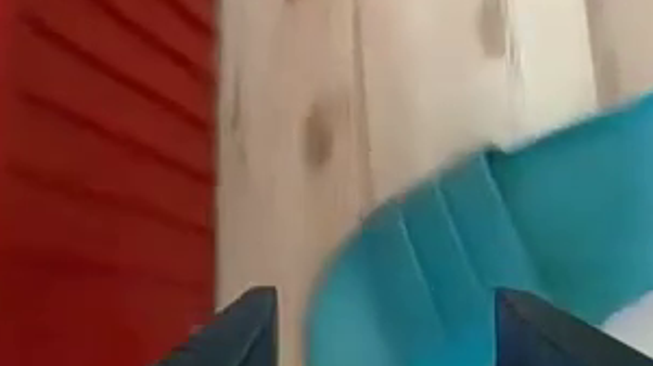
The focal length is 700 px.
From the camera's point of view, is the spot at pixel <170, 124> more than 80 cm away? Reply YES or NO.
NO.
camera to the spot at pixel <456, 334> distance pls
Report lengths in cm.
About 33 cm from the camera.
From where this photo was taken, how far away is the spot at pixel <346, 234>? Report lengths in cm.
Roughly 40 cm from the viewpoint.
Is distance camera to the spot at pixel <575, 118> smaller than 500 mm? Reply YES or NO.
YES.
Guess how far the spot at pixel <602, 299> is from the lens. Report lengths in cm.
I'd say 30 cm.
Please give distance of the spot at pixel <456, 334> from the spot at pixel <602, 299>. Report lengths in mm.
Estimated: 67 mm.
